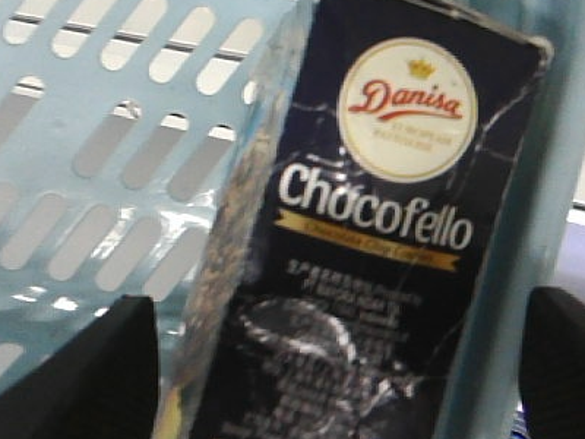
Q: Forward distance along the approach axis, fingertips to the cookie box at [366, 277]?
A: 0.2 inches
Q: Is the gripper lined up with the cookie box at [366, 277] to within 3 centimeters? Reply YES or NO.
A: YES
